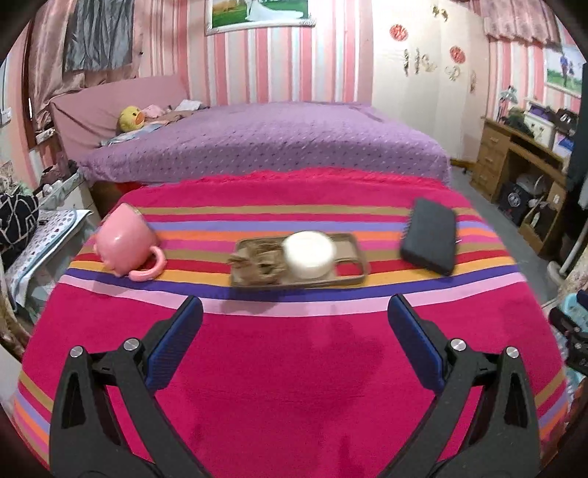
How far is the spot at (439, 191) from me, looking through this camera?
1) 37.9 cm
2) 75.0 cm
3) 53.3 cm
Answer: 1
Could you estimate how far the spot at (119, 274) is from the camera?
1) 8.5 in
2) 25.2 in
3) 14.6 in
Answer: 1
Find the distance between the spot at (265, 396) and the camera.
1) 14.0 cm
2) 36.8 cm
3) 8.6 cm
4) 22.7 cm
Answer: 1
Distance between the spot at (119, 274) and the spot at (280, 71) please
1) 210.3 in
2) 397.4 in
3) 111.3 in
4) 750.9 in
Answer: 3
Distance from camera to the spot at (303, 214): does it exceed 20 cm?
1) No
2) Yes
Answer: 2
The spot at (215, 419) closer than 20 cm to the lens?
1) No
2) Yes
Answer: 2
